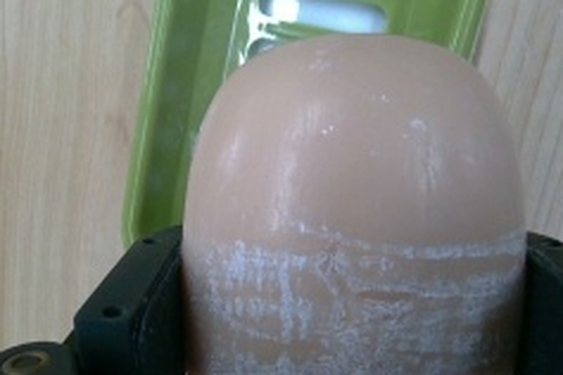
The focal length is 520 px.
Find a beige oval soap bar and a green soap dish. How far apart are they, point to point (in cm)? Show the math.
Beige oval soap bar: pixel (357, 236), depth ≈ 6.4 cm
Green soap dish: pixel (231, 13), depth ≈ 16.6 cm
Gap in the image plane ≈ 8.1 cm
Depth gap = 16.6 - 6.4 = 10.2 cm
Distance = √(gap in the image plane² + depth gap²) = √(8.1² + 10.2²) = 13.0 cm
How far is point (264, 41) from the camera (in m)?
0.169
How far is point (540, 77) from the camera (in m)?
0.170
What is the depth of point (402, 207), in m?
0.065
